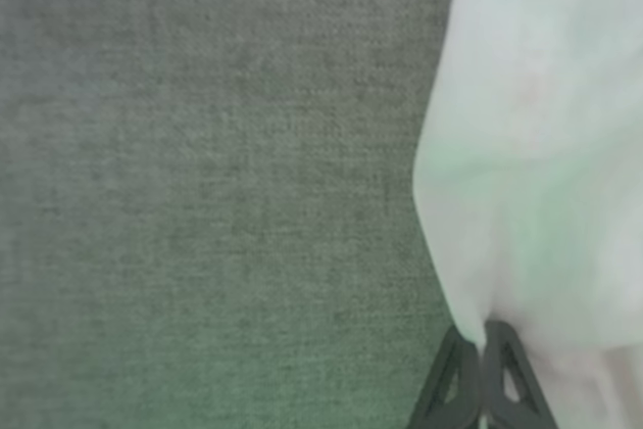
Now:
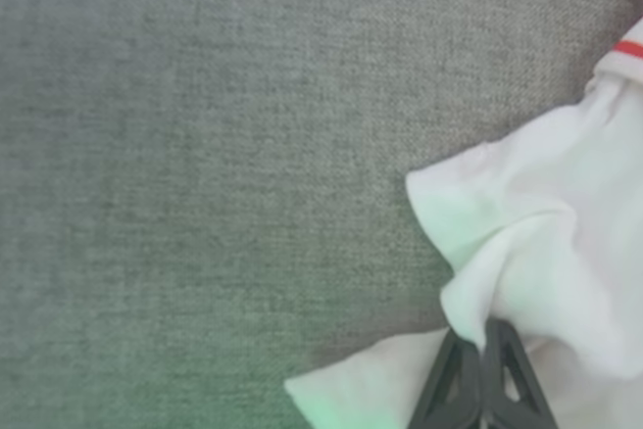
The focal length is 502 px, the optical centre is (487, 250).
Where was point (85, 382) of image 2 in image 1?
out of view
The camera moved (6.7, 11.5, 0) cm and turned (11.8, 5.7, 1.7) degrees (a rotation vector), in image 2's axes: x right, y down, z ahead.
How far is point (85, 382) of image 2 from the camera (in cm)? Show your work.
In image 1: out of view, so can't triangulate
Estimated depth ≈ 8.7 cm
